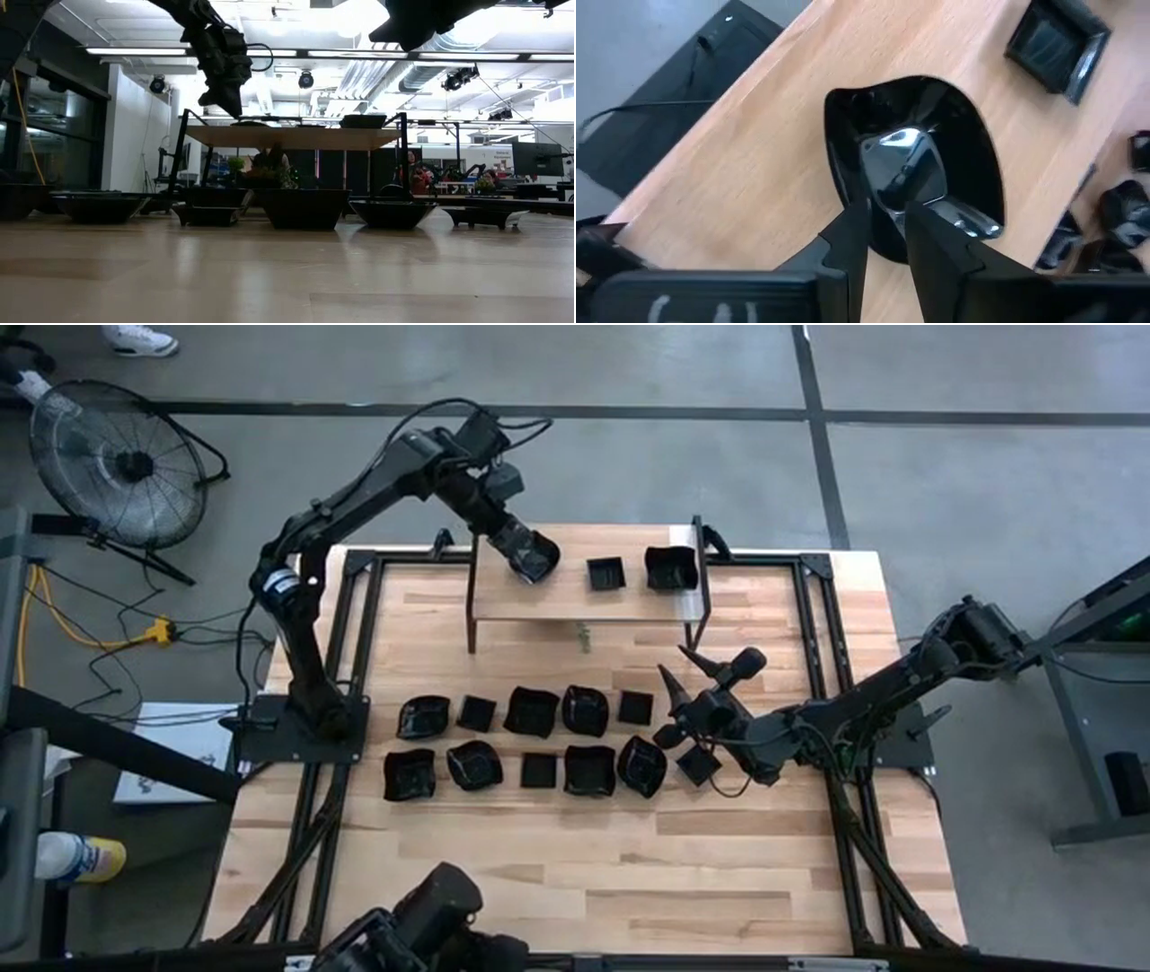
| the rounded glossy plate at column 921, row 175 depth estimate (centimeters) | 14.2 |
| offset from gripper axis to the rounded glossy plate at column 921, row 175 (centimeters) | right by 1.7 / up by 0.2 |
